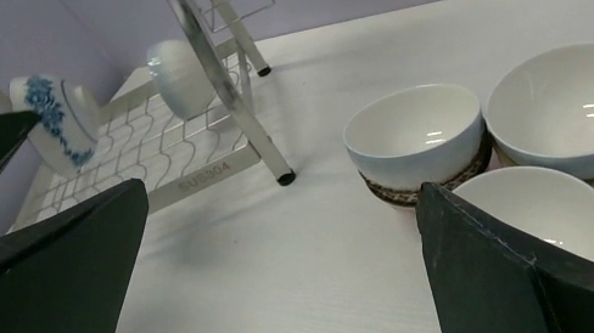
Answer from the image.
How far apart sideways are the gripper tips and the small white bowl seen at (x=544, y=202), and in what direction? Give it in m.
=> right 0.176 metres
how much further does the gripper need to advance to be level with the small white bowl seen at (x=544, y=202)
Give it in m.
=> 0.093 metres
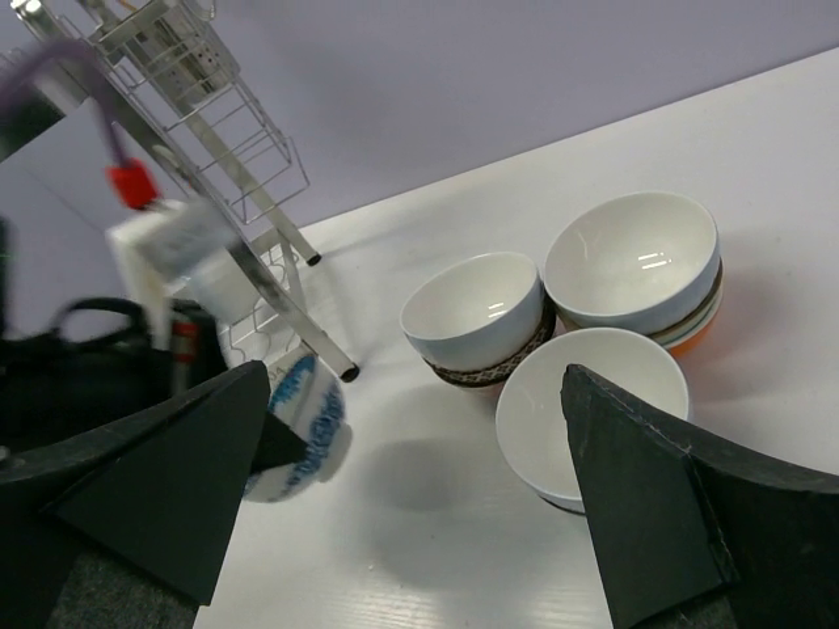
How far apart sideways are the gripper tips and the small white bowl seen at (x=476, y=313), and in what direction? Give it in m.
=> right 0.043 metres
how much further does the gripper need to advance to be level with the small white bowl seen at (x=476, y=313)
Give it in m.
=> 0.201 metres
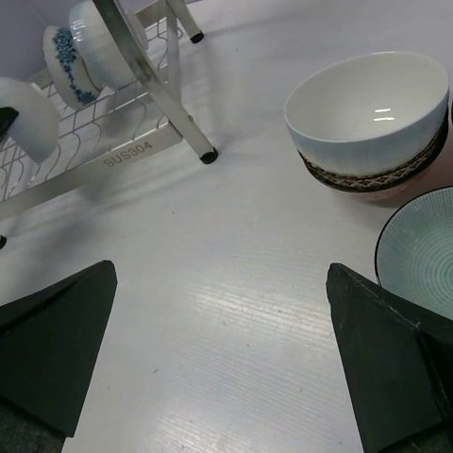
How far apart sideways are the gripper tips and the small white bowl seen at (x=34, y=129), and in what direction? Give it in m.
=> left 0.241 metres
how much further does the gripper need to advance to be level with the small white bowl seen at (x=34, y=129)
Give it in m.
=> 0.298 metres
